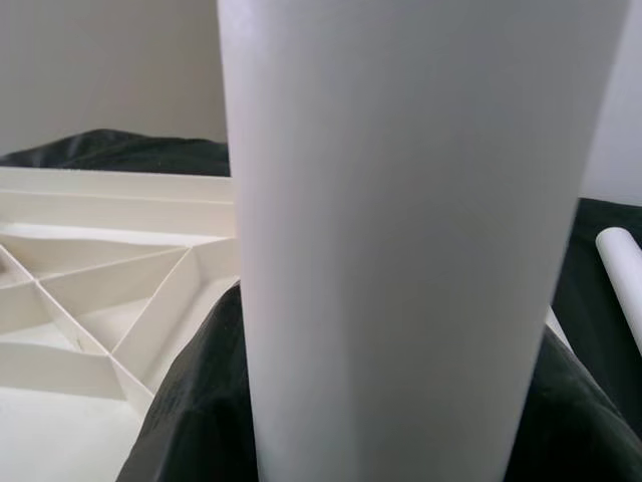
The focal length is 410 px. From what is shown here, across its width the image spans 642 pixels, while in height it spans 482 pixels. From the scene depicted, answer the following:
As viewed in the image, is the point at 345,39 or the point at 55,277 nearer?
the point at 345,39

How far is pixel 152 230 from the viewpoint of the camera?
0.857 ft

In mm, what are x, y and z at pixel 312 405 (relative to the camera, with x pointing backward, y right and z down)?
(-56, -1, 23)

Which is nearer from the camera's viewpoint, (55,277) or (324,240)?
(324,240)

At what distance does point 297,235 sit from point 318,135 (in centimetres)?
1.4

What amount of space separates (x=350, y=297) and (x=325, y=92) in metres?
0.027

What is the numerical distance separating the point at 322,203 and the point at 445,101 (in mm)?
19

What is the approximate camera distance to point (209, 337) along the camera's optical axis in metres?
0.066

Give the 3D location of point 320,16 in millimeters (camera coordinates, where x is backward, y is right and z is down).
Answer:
(-44, 0, -24)

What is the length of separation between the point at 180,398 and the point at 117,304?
0.174 m

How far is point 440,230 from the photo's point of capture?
0.052 metres

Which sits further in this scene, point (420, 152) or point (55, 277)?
point (55, 277)

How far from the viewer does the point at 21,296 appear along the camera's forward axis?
191 millimetres

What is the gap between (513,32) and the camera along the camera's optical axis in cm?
4.3

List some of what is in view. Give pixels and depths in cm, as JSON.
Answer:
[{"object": "leg", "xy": [411, 242], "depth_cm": 5.2}]

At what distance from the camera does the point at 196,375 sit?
2.41 inches

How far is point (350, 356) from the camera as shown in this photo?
0.057 meters

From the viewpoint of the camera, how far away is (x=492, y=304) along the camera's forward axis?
2.21 inches
